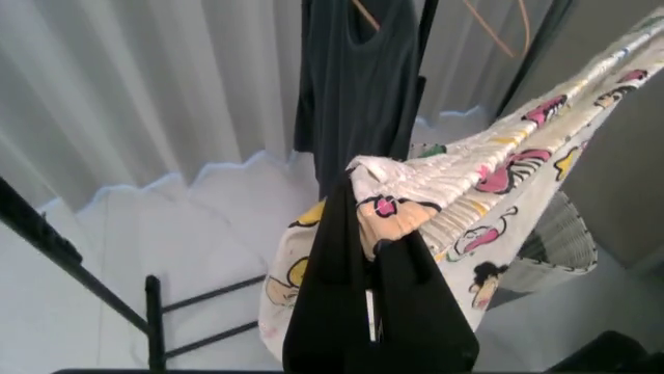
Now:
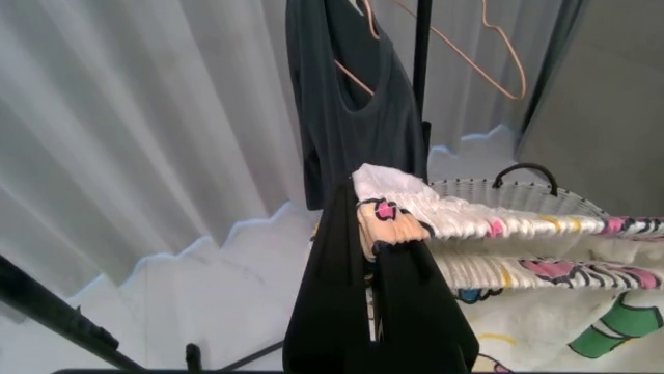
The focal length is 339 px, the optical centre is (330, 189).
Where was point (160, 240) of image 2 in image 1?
[125, 171]
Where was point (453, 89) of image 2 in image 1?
[442, 62]
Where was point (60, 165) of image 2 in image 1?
[20, 71]
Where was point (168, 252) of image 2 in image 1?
[132, 185]
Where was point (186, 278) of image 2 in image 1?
[150, 213]
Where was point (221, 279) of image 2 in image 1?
[187, 218]
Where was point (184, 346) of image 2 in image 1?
[143, 277]
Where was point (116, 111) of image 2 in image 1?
[92, 21]
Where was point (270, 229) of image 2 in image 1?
[242, 175]
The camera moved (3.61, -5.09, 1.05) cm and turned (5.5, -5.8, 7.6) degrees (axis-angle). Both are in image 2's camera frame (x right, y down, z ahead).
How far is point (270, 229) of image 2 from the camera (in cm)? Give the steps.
Same point in image 1: (242, 175)
Lens distortion: small
Without the rotation = (242, 175) rotated by (-5.5, 5.8, -7.6) degrees = (279, 217)
Shift in y = 217 - 229 = -12 px
Pixels from centre = 217 - 189 = 28 px
Depth = (focal length * move down - pixels from centre * move ahead) / shift = (339 * (-5.09) - 28 * 1.05) / (-12) = (-1725.51 - 29.4) / (-12) = -1754.91 / (-12) = 146.2 cm
